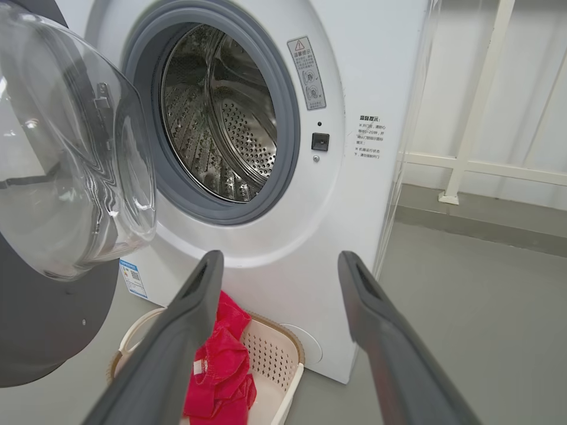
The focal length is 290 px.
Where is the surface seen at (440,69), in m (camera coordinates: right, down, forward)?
(0.641, -0.584, 1.244)

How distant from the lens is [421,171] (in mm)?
1418

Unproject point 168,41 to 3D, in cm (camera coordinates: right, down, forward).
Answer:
(-20.4, -30.1, 51.7)

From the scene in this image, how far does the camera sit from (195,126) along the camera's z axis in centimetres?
87.5

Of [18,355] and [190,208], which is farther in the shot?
[190,208]

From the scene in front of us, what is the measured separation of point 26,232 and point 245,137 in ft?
2.366

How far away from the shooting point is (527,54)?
1.120 m

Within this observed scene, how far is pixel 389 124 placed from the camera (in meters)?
0.364

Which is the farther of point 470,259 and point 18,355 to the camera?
point 470,259

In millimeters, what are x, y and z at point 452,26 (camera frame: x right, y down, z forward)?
(655, -721, 1178)

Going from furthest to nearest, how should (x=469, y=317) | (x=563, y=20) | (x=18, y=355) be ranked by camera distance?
(x=563, y=20)
(x=469, y=317)
(x=18, y=355)

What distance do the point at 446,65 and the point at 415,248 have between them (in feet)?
2.499

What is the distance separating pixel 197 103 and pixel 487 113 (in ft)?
3.796

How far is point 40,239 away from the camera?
26.7 cm

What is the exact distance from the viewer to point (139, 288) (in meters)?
0.782

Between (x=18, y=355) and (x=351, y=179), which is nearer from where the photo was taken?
(x=18, y=355)

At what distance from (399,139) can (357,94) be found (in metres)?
0.075

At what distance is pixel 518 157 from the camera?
1.237m

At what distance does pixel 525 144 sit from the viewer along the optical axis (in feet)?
3.978

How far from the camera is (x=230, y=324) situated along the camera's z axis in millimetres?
565

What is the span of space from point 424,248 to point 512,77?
746 mm

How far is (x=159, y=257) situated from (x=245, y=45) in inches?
19.42

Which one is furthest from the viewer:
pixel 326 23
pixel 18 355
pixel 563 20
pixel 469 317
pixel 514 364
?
pixel 563 20
